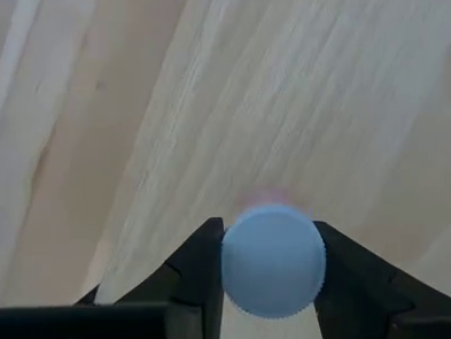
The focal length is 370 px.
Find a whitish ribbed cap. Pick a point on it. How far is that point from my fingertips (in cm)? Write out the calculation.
Where the fingertips would meet: pixel (272, 242), depth ≈ 11.0 cm
Whitish ribbed cap: pixel (272, 261), depth ≈ 9.1 cm
Ahead = object depth − fingertip depth = 9.1 − 11.0 = -1.9 cm
Right of the fingertips ≈ -0.2 cm
Down from the fingertips ≈ 0.1 cm
Straight-line distance = √(ahead² + right² + down²) = √((-1.9)² + (-0.2)² + 0.1²) = 1.9 cm
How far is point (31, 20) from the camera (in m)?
0.209
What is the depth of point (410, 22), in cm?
13.8
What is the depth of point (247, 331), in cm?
16.4
